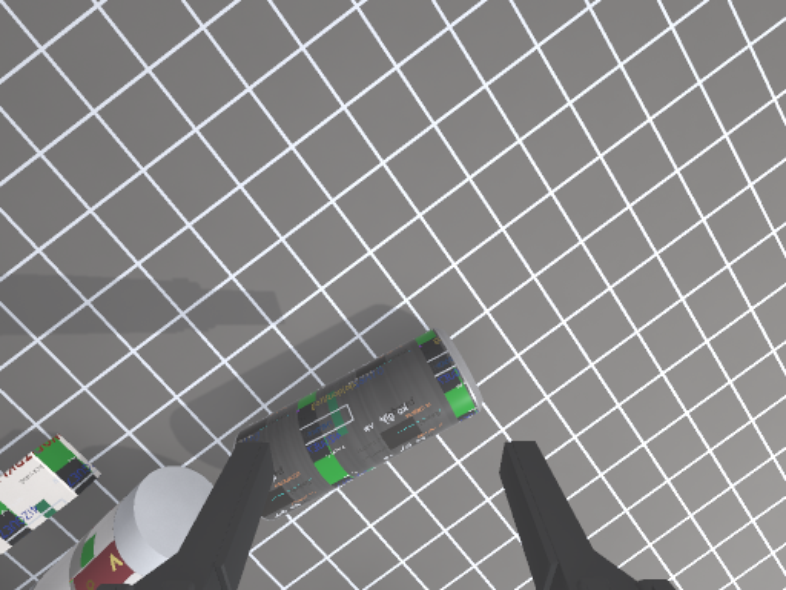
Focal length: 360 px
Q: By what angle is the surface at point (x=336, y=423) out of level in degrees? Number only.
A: 33
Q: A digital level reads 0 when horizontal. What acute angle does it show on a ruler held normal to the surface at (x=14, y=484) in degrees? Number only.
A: 90
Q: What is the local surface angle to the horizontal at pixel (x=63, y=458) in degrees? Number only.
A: 90
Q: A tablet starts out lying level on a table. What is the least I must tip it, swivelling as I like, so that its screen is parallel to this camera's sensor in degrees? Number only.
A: 10
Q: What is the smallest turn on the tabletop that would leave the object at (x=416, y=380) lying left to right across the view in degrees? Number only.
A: 27
